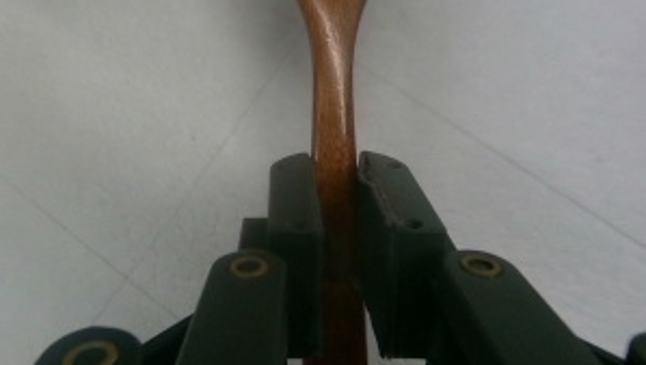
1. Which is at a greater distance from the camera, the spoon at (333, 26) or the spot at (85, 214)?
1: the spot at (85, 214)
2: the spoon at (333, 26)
1
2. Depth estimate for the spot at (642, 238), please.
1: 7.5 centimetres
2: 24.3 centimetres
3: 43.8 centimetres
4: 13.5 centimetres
4
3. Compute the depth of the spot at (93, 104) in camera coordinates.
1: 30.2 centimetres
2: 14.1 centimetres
2
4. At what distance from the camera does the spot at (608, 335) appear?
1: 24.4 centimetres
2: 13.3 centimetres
2
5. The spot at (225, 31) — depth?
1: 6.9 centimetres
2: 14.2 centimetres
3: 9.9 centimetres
2
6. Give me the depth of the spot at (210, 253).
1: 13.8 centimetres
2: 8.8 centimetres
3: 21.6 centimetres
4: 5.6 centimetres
1
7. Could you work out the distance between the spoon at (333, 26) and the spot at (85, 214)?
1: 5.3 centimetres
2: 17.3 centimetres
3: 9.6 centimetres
3
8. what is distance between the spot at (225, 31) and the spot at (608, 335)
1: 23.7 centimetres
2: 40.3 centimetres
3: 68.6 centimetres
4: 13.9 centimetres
4
